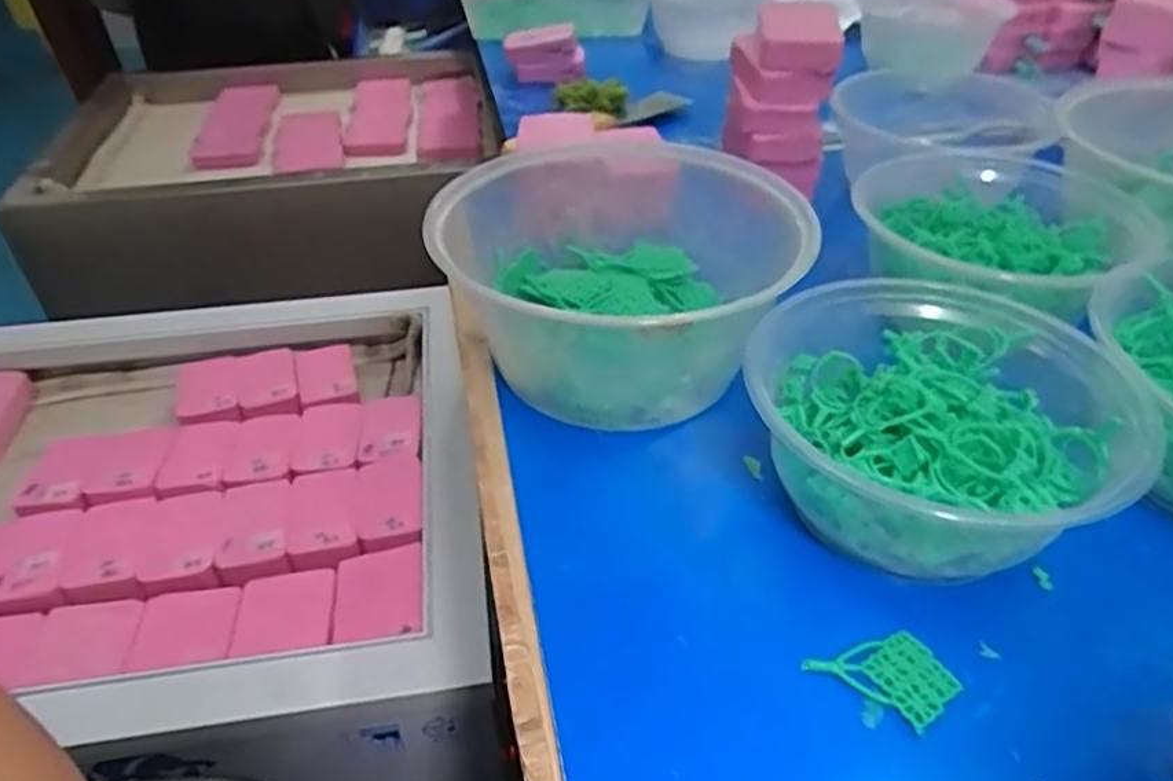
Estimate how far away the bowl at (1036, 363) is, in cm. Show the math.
Edge pixels: (764, 426), (1163, 426)
True size ~ 15.5 cm
Size in pixels = 1163 - 764 = 399 px
Focal length ~ 790 px
Distance from the camera = focal length * true size / size in pixels = 790 * 15.5 / 399 = 30.7 cm
